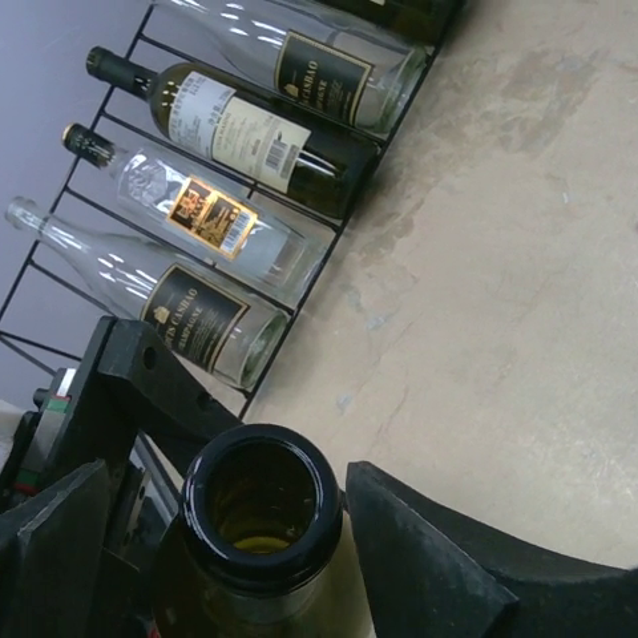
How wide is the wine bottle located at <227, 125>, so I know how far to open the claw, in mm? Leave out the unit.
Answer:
71
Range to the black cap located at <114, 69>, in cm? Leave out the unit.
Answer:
55.2
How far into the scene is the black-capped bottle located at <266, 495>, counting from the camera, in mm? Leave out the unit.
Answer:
128
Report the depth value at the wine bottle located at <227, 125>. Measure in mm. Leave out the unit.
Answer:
500
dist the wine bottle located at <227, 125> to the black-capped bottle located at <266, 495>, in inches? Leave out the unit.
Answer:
16.8
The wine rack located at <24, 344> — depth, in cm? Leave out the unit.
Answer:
73.3
